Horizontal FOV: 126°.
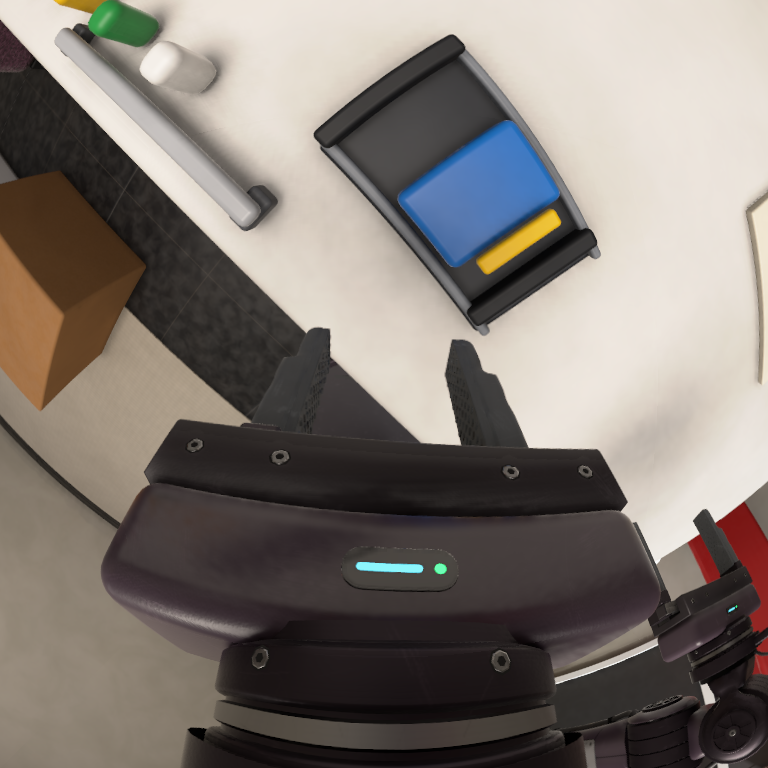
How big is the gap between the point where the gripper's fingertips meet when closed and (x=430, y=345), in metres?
0.120

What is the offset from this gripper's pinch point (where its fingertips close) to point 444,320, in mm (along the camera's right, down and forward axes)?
(44, -34, 101)

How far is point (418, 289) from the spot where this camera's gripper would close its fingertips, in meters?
0.106

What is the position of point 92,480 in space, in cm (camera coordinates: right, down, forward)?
(-190.3, 63.0, 165.5)

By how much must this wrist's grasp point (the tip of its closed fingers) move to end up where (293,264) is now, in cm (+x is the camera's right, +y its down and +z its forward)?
(-6.9, -7.3, 7.8)

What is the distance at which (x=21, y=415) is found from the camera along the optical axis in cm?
138.1

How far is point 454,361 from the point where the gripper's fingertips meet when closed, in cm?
3.3

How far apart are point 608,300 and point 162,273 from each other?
48.06 inches

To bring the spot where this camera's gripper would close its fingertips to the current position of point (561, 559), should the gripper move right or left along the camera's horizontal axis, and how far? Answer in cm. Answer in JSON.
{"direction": "right", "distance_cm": 3.0}

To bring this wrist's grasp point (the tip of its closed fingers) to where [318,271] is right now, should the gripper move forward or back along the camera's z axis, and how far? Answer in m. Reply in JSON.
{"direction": "forward", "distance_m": 0.081}

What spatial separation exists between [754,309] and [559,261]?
12.12 inches

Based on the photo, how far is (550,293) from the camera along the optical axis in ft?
0.812

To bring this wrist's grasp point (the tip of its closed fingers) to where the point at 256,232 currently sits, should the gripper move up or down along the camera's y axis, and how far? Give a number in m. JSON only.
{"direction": "up", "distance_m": 0.095}

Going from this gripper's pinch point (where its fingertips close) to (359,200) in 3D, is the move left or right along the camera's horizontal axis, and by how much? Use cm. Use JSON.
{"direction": "left", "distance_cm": 1.9}

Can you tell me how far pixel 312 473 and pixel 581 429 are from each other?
1.122 ft

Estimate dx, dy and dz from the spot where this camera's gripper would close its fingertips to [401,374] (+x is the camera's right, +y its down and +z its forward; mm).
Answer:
(12, 7, 130)

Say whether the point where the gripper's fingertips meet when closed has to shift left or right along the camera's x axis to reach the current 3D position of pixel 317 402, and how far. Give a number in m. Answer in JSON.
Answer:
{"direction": "left", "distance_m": 0.028}

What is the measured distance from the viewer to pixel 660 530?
18.55 inches

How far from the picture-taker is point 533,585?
1.91 inches

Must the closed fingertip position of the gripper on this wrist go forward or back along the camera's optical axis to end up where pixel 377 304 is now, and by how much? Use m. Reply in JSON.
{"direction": "forward", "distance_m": 0.095}
